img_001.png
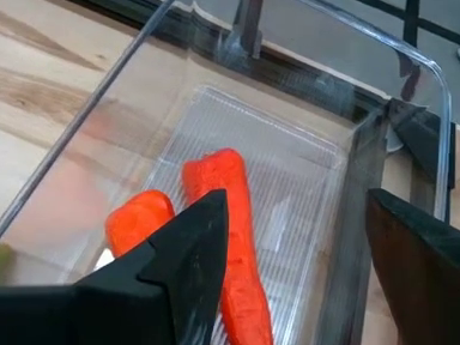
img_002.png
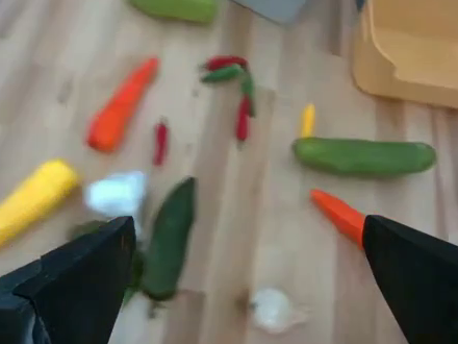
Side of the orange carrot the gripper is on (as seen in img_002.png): right
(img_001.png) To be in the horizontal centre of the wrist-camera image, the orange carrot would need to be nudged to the right.
